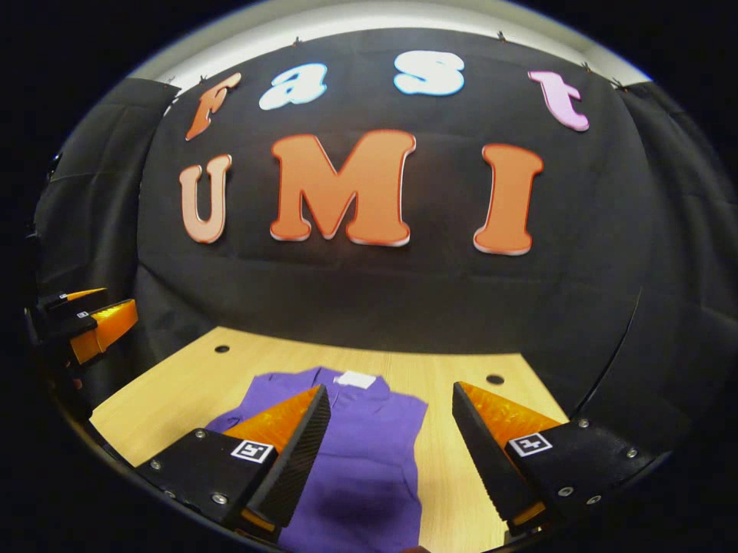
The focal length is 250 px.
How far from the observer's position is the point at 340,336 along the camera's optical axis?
734 mm

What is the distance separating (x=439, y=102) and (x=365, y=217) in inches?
14.71

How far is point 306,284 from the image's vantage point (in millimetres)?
665

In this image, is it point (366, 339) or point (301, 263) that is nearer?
point (301, 263)

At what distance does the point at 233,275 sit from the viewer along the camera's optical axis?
68.9 centimetres

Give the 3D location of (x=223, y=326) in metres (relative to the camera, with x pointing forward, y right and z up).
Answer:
(0.797, -0.552, -0.205)

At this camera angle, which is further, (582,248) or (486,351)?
(486,351)

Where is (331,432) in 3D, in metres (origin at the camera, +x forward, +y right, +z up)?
(0.390, -0.078, -0.344)

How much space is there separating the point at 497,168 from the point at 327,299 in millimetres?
580

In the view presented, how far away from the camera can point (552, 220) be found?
0.479 metres

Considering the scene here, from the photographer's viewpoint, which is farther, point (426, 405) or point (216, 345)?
point (216, 345)

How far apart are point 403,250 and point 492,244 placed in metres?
0.217

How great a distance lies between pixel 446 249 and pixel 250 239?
0.518 m

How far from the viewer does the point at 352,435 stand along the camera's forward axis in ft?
1.251

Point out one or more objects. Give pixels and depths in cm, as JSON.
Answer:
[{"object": "garment", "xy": [365, 453], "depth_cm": 33.3}, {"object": "table", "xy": [196, 376], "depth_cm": 50.3}]

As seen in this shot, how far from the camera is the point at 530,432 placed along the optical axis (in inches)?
2.66

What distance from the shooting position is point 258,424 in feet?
0.302

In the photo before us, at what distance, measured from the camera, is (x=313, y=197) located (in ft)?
1.793
